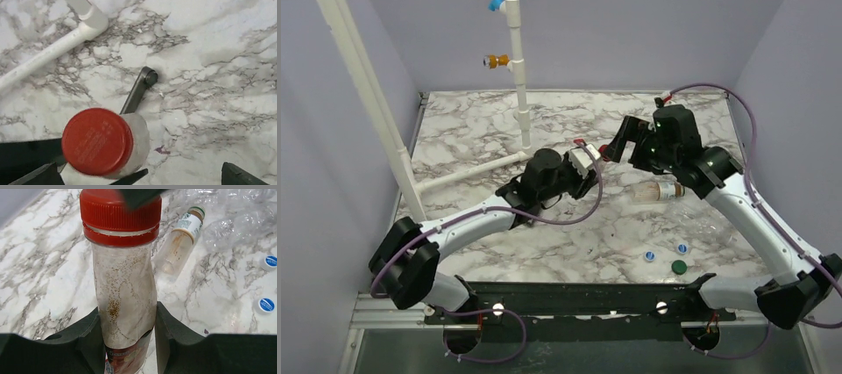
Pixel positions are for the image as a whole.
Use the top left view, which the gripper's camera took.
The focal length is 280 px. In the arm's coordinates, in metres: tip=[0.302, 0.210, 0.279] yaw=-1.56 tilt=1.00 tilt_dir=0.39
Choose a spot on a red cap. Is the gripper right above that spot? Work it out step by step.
Red cap: pixel (98, 141)
Spot straight below the gripper: (243, 151)
Error right in the picture: about -0.022 m
Error up in the picture: about 0.016 m
Picture right, in the arm's axes = (cos(yaw), sin(yaw)) = (cos(-1.56), sin(-1.56)) = (0.011, -1.000)
Picture up, in the arm's axes = (-sin(yaw), cos(yaw)) = (1.000, 0.011)
Move = error right * picture right + error up * picture up = -0.022 * (0.011, -1.000) + 0.016 * (1.000, 0.011) = (0.016, 0.022) m
Goal = tip + move = (0.302, 0.210) + (0.016, 0.022) = (0.318, 0.232) m
Length of the move = sqrt(0.016^2 + 0.022^2) = 0.027 m
Lined up (within 0.02 m)? 0.027 >= 0.02, so no
